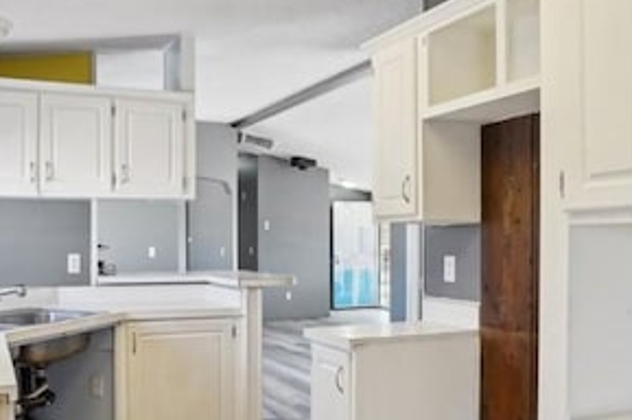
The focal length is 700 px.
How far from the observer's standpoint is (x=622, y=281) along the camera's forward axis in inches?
74.4

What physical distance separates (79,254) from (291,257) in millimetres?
6233

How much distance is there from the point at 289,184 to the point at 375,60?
729 cm

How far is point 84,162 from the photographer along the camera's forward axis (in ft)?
13.1

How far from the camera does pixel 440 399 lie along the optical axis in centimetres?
288

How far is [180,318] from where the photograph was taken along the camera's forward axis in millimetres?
3770

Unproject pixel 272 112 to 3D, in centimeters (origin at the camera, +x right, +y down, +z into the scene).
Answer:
(-47, -99, 722)

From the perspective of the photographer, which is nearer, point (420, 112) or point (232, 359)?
point (420, 112)

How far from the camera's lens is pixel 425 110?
2.82 meters

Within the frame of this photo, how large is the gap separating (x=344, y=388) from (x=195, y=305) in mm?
1394

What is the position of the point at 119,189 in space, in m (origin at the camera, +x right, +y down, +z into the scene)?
(-1.17, -0.12, 4.07)

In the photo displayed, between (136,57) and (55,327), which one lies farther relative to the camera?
(136,57)

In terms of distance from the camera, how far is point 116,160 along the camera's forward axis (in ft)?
13.3

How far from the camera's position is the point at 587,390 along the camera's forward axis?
1.83 m

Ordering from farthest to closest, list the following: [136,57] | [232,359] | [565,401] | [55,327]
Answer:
[136,57]
[232,359]
[55,327]
[565,401]

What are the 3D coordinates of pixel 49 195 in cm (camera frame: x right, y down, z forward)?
(-154, -8, 393)

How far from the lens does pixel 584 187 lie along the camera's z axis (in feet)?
5.85

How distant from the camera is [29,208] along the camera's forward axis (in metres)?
4.10

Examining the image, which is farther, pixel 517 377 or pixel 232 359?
pixel 232 359

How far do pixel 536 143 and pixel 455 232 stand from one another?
1.92ft

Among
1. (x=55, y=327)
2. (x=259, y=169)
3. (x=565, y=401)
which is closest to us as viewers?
(x=565, y=401)

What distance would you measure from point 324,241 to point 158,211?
4.95 metres

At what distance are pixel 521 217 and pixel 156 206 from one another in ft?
12.4
